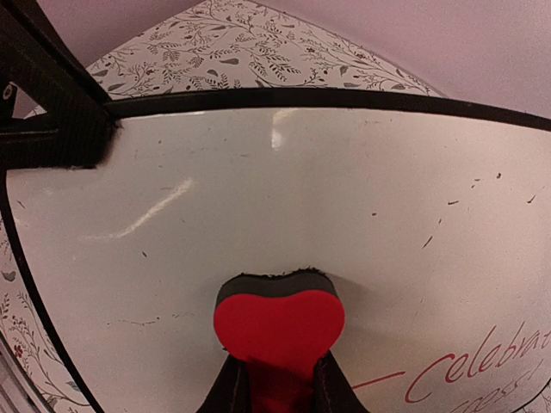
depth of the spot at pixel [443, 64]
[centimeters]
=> 42.7 cm
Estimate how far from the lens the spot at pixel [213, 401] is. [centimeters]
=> 6.2 cm
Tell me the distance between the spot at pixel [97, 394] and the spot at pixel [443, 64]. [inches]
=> 24.1 in
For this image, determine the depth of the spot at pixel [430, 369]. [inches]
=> 5.1 in
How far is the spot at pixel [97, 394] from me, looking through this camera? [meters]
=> 0.107 m
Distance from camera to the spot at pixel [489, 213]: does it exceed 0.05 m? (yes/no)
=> yes
